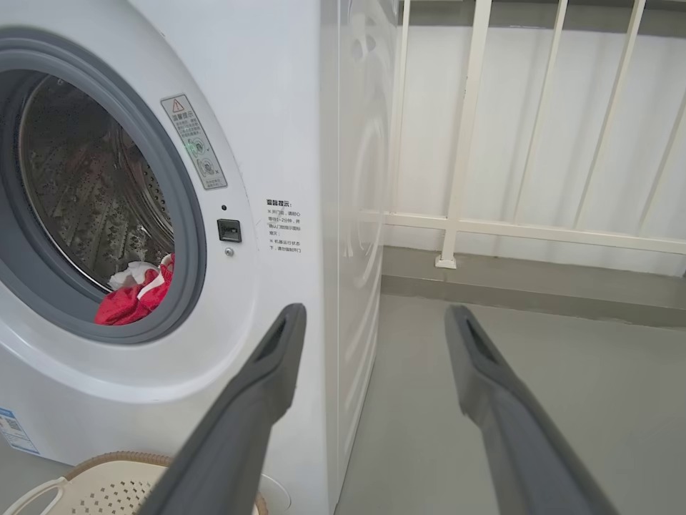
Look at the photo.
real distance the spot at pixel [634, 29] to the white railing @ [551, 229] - 22.0 in
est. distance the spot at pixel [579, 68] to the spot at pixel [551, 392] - 34.6 in
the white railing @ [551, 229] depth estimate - 41.1 in
